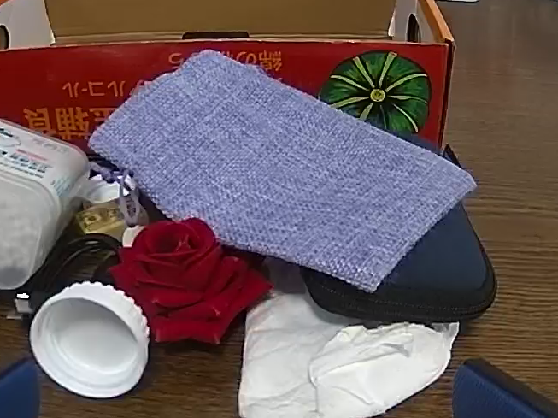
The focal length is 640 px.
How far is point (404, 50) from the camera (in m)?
0.306
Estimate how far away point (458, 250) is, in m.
0.227
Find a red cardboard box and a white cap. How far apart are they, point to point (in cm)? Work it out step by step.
Red cardboard box: at (49, 56), depth: about 32.8 cm
White cap: at (87, 334), depth: about 21.3 cm
Offset across the image: about 13.8 cm
Depth offset = 32.8 - 21.3 = 11.5 cm
Straight-line distance = sqrt(offset across the image^2 + depth offset^2) = sqrt(13.8^2 + 11.5^2) = 18.0 cm
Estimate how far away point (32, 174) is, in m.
0.250
